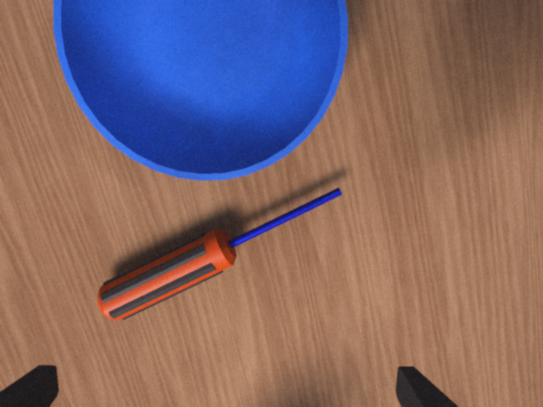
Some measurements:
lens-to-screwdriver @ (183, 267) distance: 18.8 cm
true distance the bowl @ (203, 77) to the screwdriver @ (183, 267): 9.3 cm
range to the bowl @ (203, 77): 18.3 cm
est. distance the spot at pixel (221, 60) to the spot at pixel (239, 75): 1.1 cm
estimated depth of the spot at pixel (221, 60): 18.2 cm
